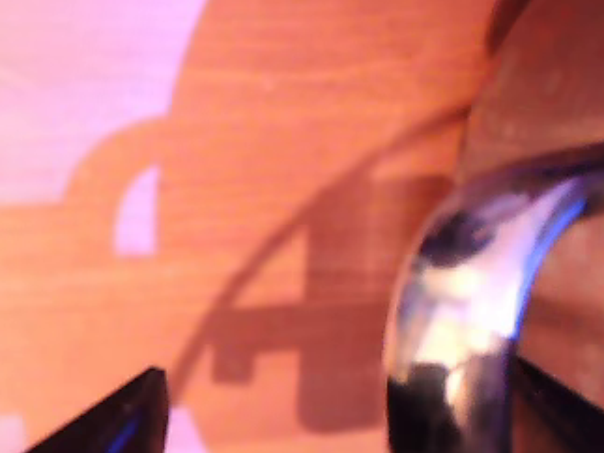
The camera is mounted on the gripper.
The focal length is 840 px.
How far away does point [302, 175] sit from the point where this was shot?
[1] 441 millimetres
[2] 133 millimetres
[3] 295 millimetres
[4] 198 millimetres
[4] 198 millimetres
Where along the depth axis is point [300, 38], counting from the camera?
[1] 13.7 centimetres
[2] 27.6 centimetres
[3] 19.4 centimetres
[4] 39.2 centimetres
[3] 19.4 centimetres
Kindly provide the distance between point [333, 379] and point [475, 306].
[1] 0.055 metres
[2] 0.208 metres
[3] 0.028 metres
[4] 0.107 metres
[4] 0.107 metres
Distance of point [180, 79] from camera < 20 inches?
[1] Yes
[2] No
[1] Yes
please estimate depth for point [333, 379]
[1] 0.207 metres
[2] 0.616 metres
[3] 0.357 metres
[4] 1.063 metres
[1] 0.207 metres
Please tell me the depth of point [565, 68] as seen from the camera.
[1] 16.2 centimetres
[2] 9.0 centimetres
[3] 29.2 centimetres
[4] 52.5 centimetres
[1] 16.2 centimetres
